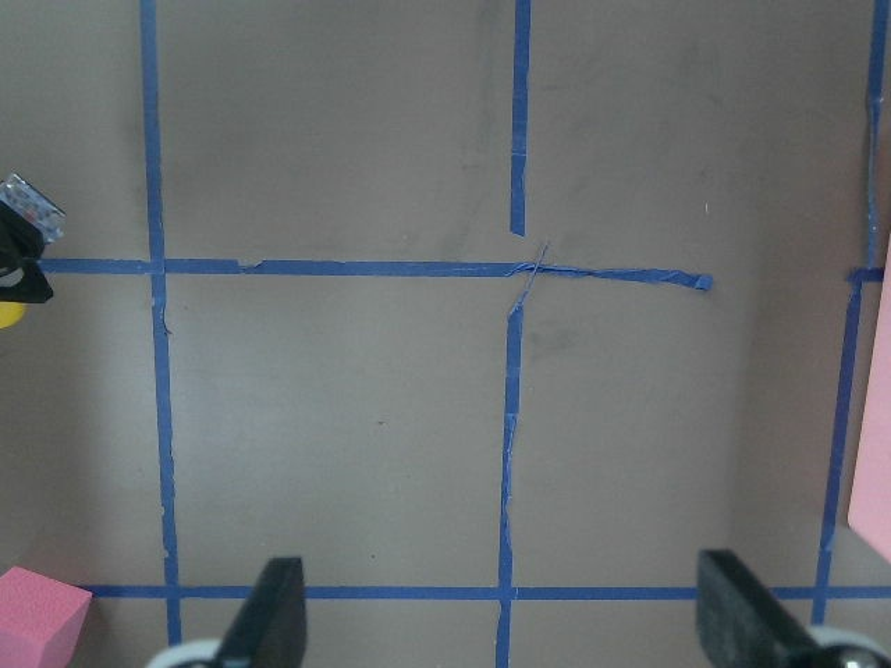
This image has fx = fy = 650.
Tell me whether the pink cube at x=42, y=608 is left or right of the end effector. left
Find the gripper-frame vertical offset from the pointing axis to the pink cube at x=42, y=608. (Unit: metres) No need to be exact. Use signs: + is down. 0.16
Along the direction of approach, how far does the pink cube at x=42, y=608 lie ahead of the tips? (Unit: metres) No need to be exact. 0.26
